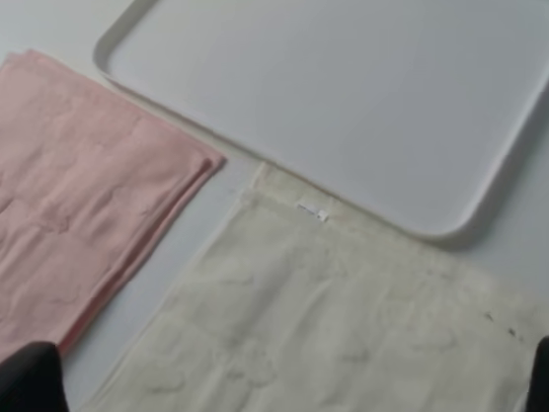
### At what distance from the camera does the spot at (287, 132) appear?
522 millimetres

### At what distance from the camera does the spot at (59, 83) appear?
593 millimetres

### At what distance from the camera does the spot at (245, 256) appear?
467 millimetres

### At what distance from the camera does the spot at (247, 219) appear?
483 millimetres

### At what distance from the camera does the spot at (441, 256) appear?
440 millimetres

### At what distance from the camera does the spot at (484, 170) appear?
470 millimetres

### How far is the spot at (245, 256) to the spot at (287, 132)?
123 millimetres

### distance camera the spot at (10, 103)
592 millimetres

